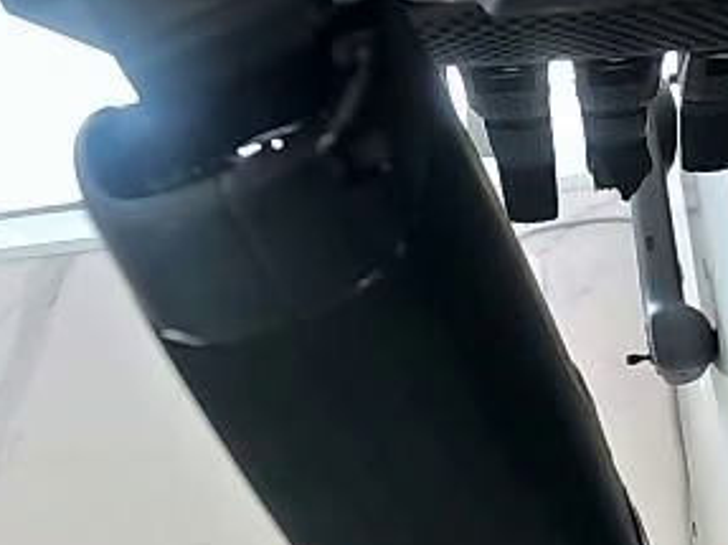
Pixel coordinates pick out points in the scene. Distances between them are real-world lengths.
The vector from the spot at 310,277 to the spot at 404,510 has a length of 0.9 inches.
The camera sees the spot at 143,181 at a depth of 2.4 inches.
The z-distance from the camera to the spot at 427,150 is 2.4 inches.
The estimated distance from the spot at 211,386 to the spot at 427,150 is 1.0 inches.
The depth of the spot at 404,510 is 2.6 inches.
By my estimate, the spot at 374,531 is 2.7 inches from the camera.
